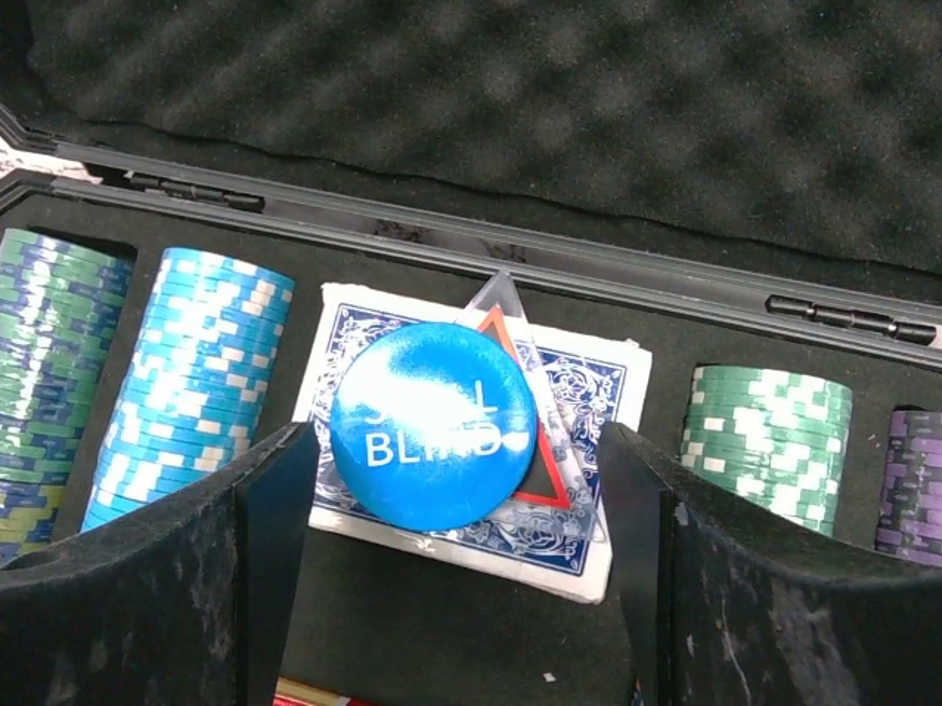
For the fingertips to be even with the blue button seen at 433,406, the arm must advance 0.3in.
